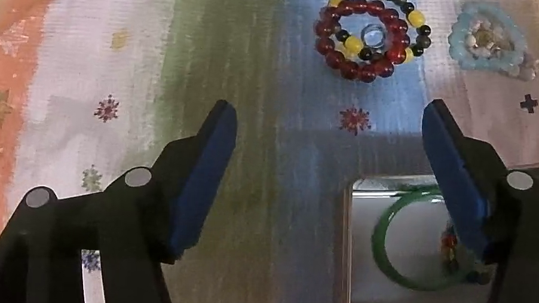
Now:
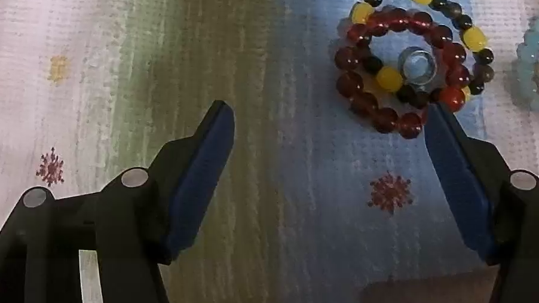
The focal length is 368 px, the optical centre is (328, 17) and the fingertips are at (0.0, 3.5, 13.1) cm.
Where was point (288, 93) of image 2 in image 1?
[285, 52]
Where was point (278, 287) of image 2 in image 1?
[274, 187]
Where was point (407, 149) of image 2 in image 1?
[366, 91]
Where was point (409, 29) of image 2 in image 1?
[368, 12]
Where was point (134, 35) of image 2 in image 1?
[179, 16]
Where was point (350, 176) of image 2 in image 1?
[326, 106]
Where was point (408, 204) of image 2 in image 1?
[368, 128]
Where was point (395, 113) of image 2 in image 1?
[357, 65]
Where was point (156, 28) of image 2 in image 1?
[195, 11]
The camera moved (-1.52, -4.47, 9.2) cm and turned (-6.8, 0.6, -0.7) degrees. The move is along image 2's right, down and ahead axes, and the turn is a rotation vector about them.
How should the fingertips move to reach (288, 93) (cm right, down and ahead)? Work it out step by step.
Match in image 1: (285, 52)
Lens distortion: small
With the camera's turn undone = (285, 52) rotated by (6.8, -0.6, 0.7) degrees = (281, 8)
Disparity in y = 8 - 93 = -85 px
Pixels from centre = 8 - 17 = -9 px
Depth = (focal length * move down - pixels from centre * move ahead) / disparity = (368 * (-4.47) - (-9) * 9.2) / (-85) = (-1644.96 - (-82.8)) / (-85) = -1562.16 / (-85) = 18.4 cm
Right of the camera = (x - centre x) * depth / focal length = (288 - 328) * 18.4 / 368 = -2.0 cm
Down from the camera = (y - centre y) * depth / focal length = (93 - 17) * 18.4 / 368 = 3.8 cm
Offset = (right, down, depth) - fingertips = (-2.0, 3.8, 18.4) - (0.0, 3.5, 13.1) = (-2.0, 0.3, 5.3) cm
Between the fingers? no
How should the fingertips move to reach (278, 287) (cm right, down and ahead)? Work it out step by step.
Match in image 1: (274, 187)
Lens distortion: too large to triangulate
Depth ~ 13.8 cm
Right of the camera ~ -2.3 cm
Down from the camera ~ 12.8 cm
Offset = (right, down, depth) - fingertips = (-2.3, 12.8, 13.8) - (0.0, 3.5, 13.1) = (-2.3, 9.3, 0.7) cm
Between the fingers? no
